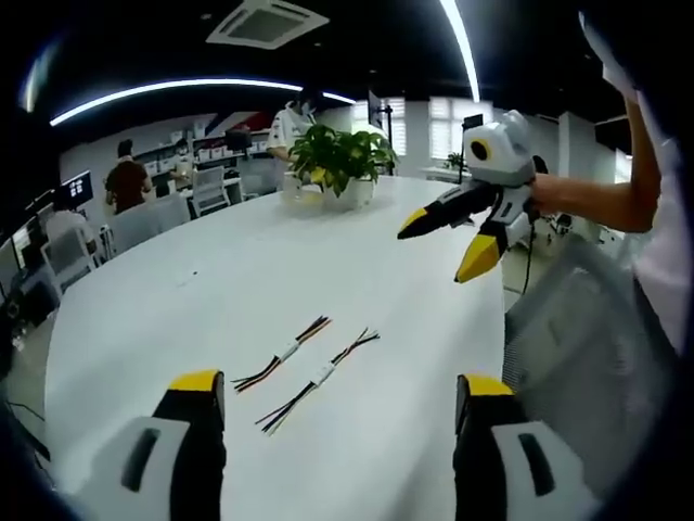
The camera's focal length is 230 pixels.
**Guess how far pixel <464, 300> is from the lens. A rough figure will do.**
Approx. 14 inches.

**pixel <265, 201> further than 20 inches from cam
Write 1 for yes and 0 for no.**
1

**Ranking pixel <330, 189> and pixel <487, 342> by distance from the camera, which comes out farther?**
Pixel <330, 189>.

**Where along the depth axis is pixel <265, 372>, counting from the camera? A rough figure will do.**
Approx. 9 inches.

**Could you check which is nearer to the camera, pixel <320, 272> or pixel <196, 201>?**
Pixel <320, 272>.

